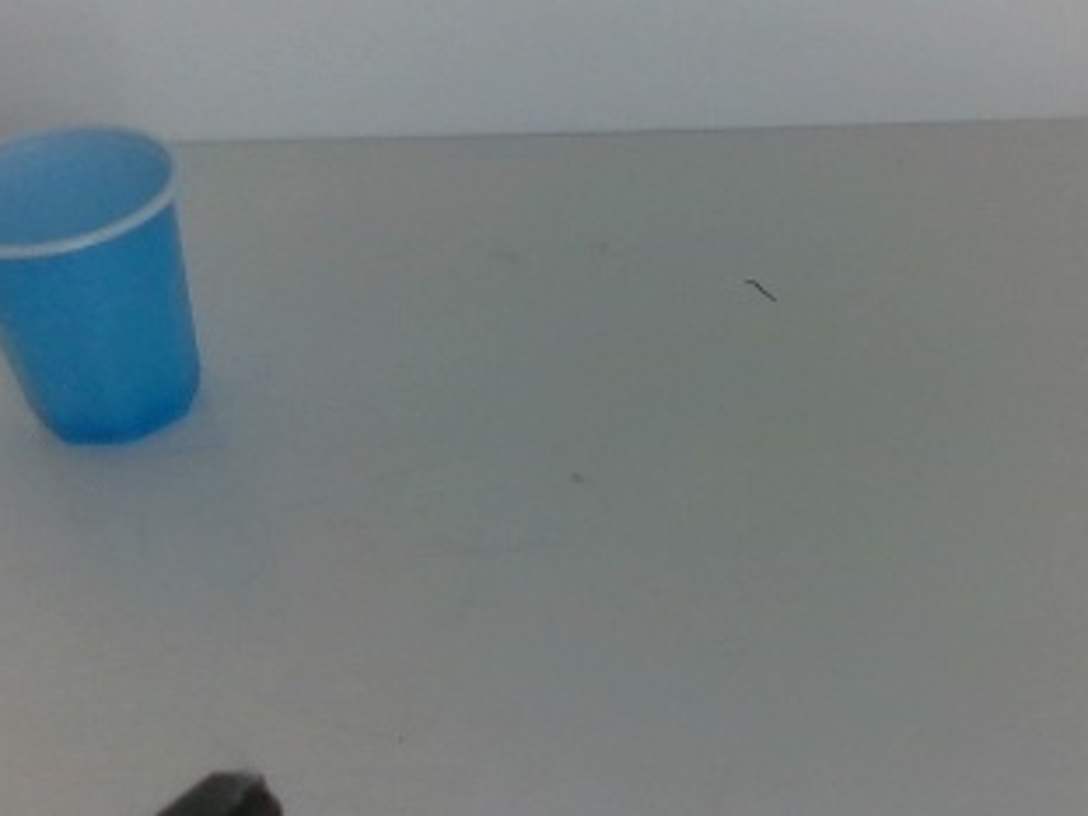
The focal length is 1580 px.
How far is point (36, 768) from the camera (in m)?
0.39
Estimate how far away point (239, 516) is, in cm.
46.1
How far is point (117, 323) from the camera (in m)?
0.46
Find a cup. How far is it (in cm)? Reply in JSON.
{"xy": [75, 285], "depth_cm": 44.6}
